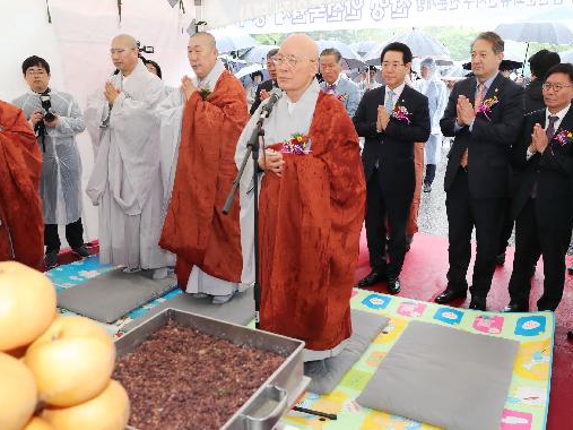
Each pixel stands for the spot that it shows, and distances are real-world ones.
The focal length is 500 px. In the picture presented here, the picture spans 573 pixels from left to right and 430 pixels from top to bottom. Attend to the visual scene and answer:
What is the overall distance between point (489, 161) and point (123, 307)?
288 cm

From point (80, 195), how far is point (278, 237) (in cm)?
291

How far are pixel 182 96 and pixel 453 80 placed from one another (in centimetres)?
1007

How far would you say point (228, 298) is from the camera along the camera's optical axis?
3967mm

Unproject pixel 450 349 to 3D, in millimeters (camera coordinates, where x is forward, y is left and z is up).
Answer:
(3172, -1046, -854)

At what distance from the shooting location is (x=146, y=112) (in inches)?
158

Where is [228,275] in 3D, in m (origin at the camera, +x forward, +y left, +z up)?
(3.77, 0.43, -0.45)

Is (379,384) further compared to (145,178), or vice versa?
(145,178)

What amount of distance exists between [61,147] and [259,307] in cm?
300

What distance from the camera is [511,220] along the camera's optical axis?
151 inches

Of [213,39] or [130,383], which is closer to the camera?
[130,383]

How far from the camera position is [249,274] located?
3.59m

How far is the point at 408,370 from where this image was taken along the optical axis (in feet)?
9.65

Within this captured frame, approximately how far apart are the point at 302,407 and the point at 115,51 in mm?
2947

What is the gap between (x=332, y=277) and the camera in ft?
8.95

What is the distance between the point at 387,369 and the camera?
2.96m

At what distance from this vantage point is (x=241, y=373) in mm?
1457

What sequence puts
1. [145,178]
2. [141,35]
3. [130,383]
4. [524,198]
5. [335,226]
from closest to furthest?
[130,383]
[335,226]
[524,198]
[145,178]
[141,35]

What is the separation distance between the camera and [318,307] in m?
2.69

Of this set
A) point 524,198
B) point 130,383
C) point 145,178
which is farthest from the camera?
point 145,178

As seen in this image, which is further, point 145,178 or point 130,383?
point 145,178

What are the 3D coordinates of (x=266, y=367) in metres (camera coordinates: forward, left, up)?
(1.47, 0.06, -0.44)

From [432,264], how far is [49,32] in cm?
406
